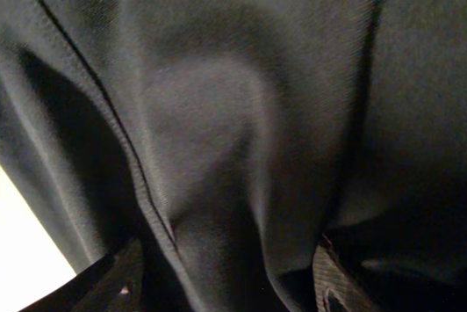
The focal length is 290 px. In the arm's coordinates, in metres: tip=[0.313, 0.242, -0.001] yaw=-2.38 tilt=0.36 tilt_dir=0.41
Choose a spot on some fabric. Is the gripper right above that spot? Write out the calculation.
Fabric: pixel (218, 127)
Where the gripper would land: (236, 246)
Gap right in the image ≈ -0.007 m
Gap up in the image ≈ 0.042 m
Image right, in the arm's axes = (cos(yaw), sin(yaw)) = (cos(-2.38), sin(-2.38)) = (-0.724, -0.690)
Image up, in the arm's axes = (-sin(yaw), cos(yaw)) = (0.690, -0.724)
Move = gap right × image right + gap up × image up = -0.007 × (-0.724, -0.690) + 0.042 × (0.690, -0.724) = (0.034, -0.026) m
New position = tip + move = (0.313, 0.242) + (0.034, -0.026) = (0.347, 0.216) m
Length of the move = √(0.034² + (-0.026)²) = 0.043 m
Lined up (within 0.02 m)? 0.043 ≥ 0.02, so no
